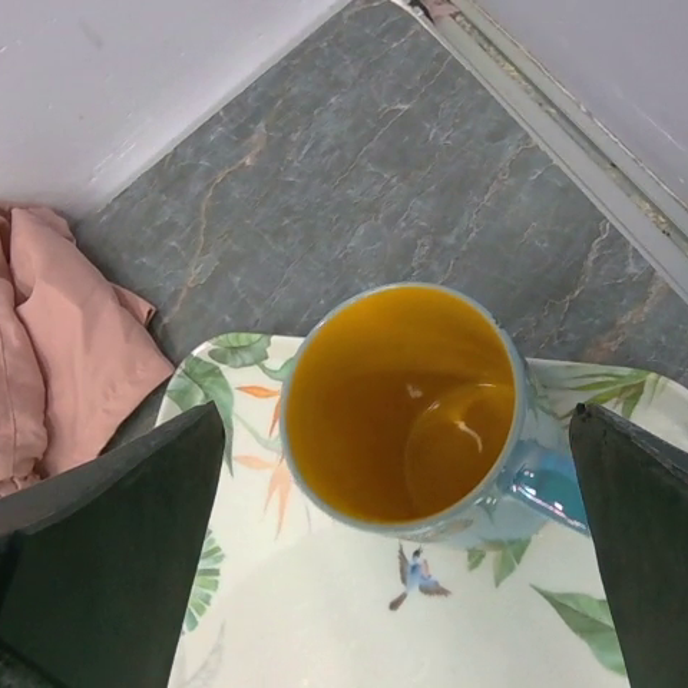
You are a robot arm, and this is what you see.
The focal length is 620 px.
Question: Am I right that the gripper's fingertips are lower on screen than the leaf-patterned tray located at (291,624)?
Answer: no

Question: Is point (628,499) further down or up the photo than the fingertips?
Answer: down

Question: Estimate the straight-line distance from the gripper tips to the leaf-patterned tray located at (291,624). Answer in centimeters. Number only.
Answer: 20.9

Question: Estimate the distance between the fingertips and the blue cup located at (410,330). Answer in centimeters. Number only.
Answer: 9.1

